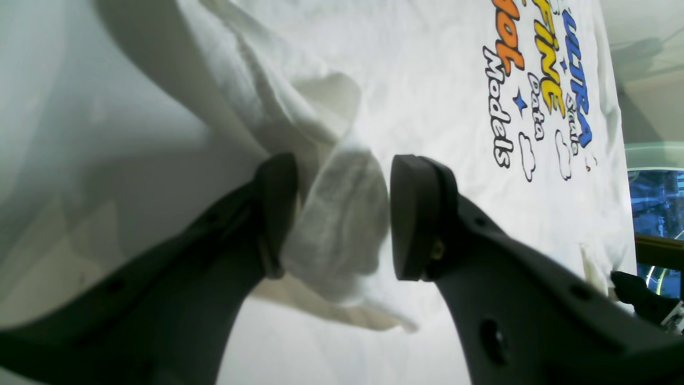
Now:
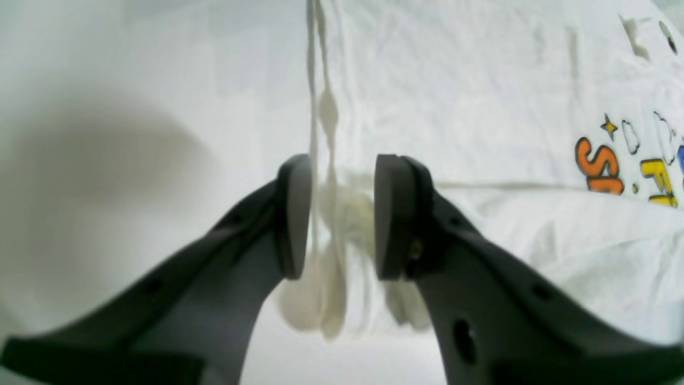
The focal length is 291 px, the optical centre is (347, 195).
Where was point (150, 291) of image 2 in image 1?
on the gripper
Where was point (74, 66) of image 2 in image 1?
out of view
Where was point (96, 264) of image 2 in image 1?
out of view
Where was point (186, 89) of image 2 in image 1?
out of view
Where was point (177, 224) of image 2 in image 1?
out of view
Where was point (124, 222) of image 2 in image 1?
out of view
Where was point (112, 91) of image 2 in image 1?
out of view
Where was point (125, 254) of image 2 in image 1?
out of view
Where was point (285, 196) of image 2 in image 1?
on the gripper
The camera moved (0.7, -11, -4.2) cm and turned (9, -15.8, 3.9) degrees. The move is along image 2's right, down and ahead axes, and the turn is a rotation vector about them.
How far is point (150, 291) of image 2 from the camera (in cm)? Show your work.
Same point in image 1: it moves with the camera, so can't triangulate
Depth: about 5.9 cm
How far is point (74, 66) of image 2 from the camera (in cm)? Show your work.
Same point in image 1: out of view, so can't triangulate
Depth: about 15.0 cm
